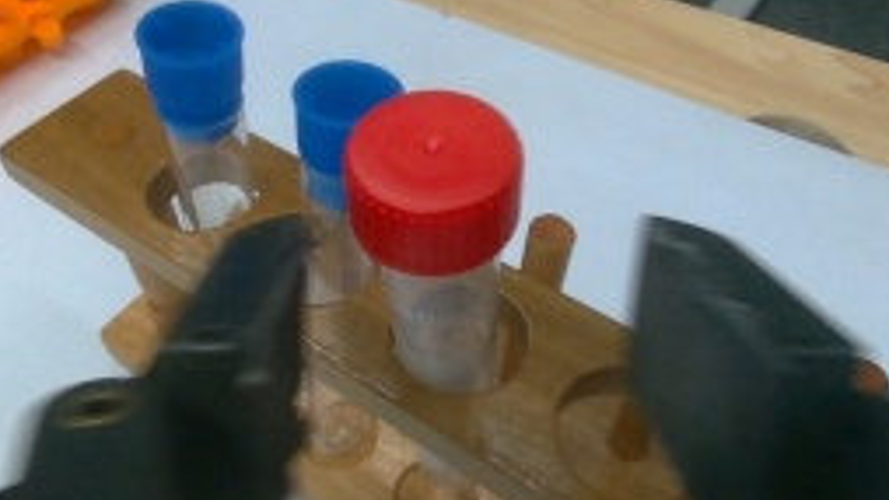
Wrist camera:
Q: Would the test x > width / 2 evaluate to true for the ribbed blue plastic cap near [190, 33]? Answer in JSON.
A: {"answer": "no"}
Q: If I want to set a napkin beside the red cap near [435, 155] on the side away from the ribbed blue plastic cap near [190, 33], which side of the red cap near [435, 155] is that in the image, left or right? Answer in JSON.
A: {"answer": "right"}
